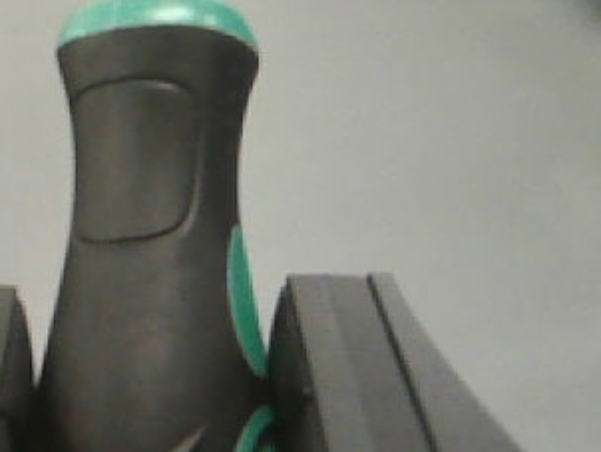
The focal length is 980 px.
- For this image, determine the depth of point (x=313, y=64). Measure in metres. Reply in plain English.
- Point (x=313, y=64) lies at roughly 2.04 meters from the camera.
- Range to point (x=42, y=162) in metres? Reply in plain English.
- Relative to the camera, point (x=42, y=162) sits at a depth of 1.78 meters.
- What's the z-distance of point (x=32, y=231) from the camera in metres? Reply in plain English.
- Along the camera's viewing axis, point (x=32, y=231) is 1.65 meters out.
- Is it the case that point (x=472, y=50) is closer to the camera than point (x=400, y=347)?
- No
